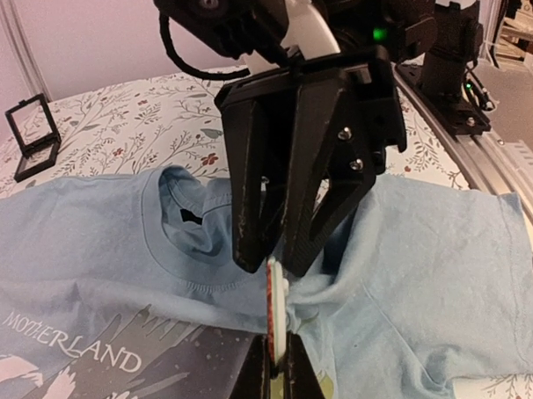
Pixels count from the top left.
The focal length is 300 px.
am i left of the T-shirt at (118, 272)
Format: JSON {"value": false}
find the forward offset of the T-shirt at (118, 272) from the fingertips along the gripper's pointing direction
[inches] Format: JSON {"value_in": 3.8}
